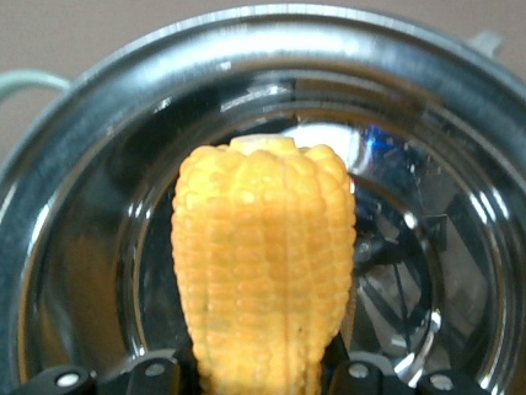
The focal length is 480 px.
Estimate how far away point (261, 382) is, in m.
0.12
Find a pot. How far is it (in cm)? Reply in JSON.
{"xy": [503, 270], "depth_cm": 20.8}
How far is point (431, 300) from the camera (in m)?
0.26
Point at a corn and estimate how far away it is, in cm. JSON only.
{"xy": [263, 220], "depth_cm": 11.2}
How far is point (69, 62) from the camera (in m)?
0.31
